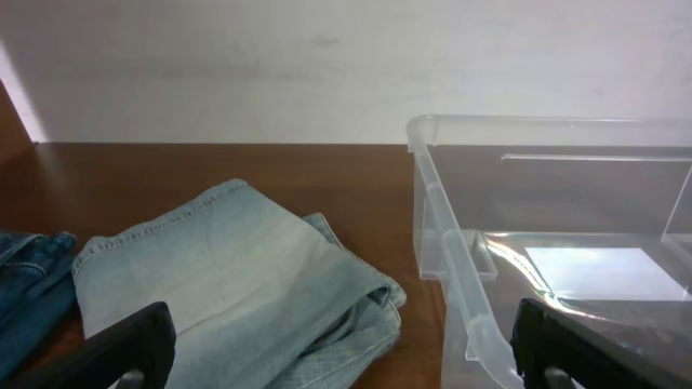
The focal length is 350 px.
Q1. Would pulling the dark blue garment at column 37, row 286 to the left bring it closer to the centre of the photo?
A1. no

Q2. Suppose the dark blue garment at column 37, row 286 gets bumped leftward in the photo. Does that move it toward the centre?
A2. no

